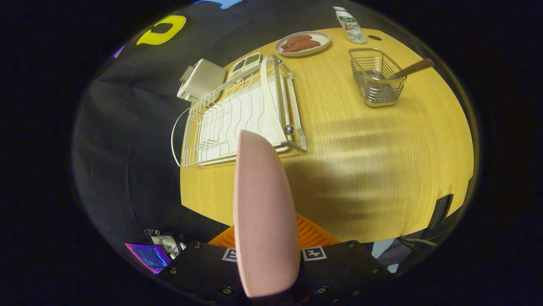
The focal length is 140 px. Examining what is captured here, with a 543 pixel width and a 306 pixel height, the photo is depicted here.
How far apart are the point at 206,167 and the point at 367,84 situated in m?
0.520

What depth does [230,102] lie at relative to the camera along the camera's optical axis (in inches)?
16.04

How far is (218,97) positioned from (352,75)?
19.13 inches

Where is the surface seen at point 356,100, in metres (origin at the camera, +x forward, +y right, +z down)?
(0.220, 0.162, -0.134)

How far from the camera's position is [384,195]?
17.1 cm

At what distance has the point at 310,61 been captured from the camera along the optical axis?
0.289 meters

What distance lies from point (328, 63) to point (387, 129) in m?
0.245

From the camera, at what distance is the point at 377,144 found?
0.630 ft

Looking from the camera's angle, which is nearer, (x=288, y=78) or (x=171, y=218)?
(x=288, y=78)

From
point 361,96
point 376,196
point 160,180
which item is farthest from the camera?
point 160,180

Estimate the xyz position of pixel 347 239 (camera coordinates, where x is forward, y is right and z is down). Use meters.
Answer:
(0.185, 0.130, 0.168)

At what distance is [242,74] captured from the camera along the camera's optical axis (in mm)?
301

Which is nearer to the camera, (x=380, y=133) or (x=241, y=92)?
(x=380, y=133)

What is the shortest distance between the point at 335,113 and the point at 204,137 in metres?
0.439

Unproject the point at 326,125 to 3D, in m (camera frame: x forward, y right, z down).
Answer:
(0.251, 0.100, -0.073)

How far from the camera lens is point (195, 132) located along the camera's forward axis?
1.734 ft

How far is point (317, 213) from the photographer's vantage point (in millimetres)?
230

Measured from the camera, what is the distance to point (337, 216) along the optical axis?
8.24 inches

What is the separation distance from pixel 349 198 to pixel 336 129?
14.5 cm

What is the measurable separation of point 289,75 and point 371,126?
0.257 metres

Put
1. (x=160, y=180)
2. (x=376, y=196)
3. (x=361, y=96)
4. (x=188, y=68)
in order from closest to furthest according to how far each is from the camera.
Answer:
(x=376, y=196), (x=361, y=96), (x=188, y=68), (x=160, y=180)

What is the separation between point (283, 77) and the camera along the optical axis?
31.5 centimetres

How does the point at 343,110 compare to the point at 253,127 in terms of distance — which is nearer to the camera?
the point at 343,110
